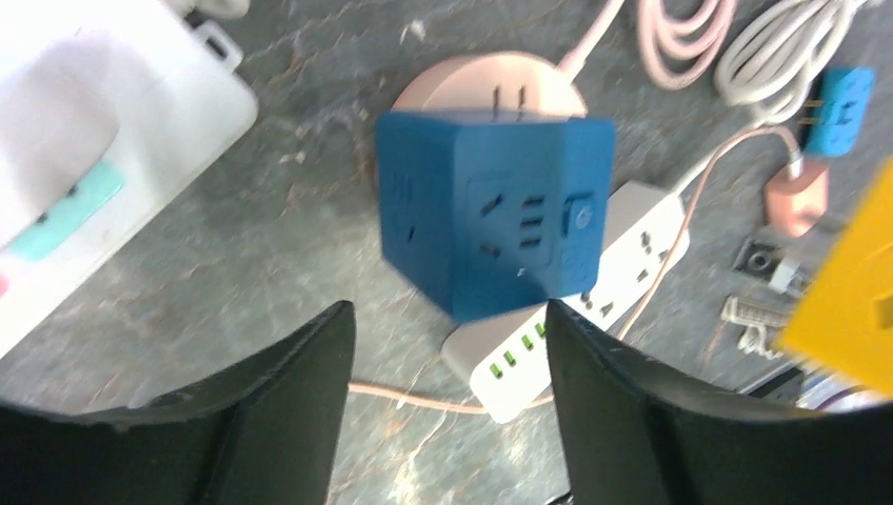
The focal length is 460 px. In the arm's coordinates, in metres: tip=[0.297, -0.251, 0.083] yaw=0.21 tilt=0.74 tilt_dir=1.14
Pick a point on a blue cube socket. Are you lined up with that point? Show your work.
Blue cube socket: at (494, 178)
Going straight down, the gripper lands at: (447, 310)
Offset right in the image ≈ 0.006 m
Offset up in the image ≈ 0.045 m
Image right, in the arm's axes = (cos(yaw), sin(yaw)) = (cos(0.21), sin(0.21)) = (0.978, 0.208)
Image up, in the arm's axes = (-sin(yaw), cos(yaw)) = (-0.208, 0.978)
Move = offset right × image right + offset up × image up = 0.006 × (0.978, 0.208) + 0.045 × (-0.208, 0.978) = (-0.003, 0.045) m
Goal = tip + move = (0.297, -0.251) + (-0.003, 0.045) = (0.294, -0.206) m
Distance to move = √((-0.003)² + 0.045²) = 0.045 m
Lined up (within 0.02 m)? 0.045 ≥ 0.02, so no
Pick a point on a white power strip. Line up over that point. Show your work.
White power strip: at (494, 349)
Going straight down, the gripper lands at: (447, 310)
Offset right in the image ≈ 0.049 m
Offset up in the image ≈ -0.051 m
Image right, in the arm's axes = (cos(yaw), sin(yaw)) = (cos(0.21), sin(0.21)) = (0.978, 0.208)
Image up, in the arm's axes = (-sin(yaw), cos(yaw)) = (-0.208, 0.978)
Move = offset right × image right + offset up × image up = 0.049 × (0.978, 0.208) + (-0.051) × (-0.208, 0.978) = (0.059, -0.040) m
Goal = tip + move = (0.297, -0.251) + (0.059, -0.040) = (0.356, -0.291) m
Distance to move = √(0.059² + (-0.040)²) = 0.071 m
Lined up to begin with (within 0.02 m)? 0.071 ≥ 0.02, so no
